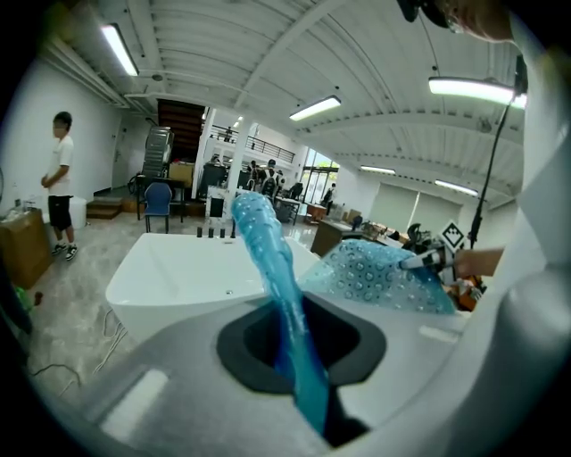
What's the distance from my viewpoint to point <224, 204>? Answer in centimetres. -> About 283.1 centimetres from the camera.
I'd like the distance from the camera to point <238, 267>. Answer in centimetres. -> Estimated at 85.3 centimetres.
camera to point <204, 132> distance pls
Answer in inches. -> 101.7 inches, roughly.
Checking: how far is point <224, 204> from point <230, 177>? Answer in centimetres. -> Somewhere around 78.9 centimetres.
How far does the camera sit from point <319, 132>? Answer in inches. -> Maybe 117.6 inches.
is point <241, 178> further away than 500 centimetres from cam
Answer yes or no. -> no
